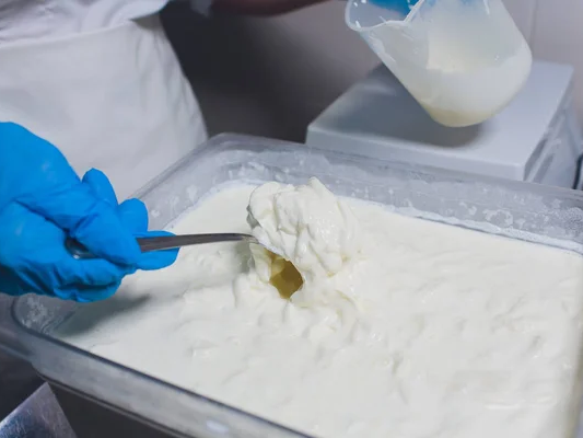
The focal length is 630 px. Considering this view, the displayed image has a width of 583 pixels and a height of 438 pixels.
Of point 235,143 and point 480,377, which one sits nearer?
point 480,377

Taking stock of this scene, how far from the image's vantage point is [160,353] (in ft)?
2.51

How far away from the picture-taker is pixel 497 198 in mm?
902

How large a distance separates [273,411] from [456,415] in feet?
0.62

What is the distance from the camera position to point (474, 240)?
0.90 metres

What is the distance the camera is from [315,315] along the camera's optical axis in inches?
30.4

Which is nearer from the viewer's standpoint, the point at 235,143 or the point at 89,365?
the point at 89,365

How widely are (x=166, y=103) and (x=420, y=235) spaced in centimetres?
53

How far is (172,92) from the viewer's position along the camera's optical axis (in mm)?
1176

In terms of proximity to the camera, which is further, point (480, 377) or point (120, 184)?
point (120, 184)

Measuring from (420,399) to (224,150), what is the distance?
1.92 feet

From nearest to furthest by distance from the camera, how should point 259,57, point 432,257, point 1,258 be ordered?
point 1,258, point 432,257, point 259,57

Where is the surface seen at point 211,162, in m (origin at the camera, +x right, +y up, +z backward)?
(-0.14, 0.10, -1.09)

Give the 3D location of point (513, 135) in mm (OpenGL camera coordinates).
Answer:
(349, 131, -989)

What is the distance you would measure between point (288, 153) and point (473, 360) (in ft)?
1.59

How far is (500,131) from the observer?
1.00 metres

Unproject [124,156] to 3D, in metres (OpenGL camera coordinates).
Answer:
(-0.28, 0.11, -1.08)

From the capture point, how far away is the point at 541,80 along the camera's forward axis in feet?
3.70

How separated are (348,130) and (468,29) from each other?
0.81ft

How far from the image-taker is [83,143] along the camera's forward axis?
1.02 metres

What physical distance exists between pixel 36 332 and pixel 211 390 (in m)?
0.20

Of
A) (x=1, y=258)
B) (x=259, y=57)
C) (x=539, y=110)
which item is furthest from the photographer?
(x=259, y=57)

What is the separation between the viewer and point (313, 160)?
1.03m
